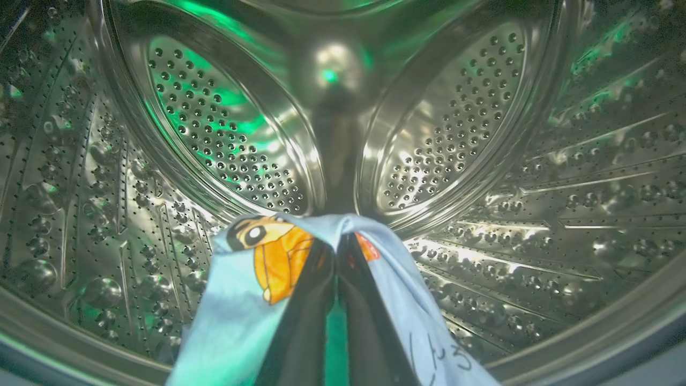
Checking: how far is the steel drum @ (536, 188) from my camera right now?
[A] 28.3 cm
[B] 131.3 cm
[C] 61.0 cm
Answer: A
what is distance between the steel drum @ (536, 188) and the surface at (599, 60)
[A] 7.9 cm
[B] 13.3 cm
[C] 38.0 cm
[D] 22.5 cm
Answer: B
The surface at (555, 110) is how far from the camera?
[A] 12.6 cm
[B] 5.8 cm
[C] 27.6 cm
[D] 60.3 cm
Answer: C
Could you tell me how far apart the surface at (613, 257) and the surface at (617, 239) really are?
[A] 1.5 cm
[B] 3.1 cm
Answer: A
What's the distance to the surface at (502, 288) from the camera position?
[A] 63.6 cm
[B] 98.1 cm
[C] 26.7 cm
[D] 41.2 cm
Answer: C
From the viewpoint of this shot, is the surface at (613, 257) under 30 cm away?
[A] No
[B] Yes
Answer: B
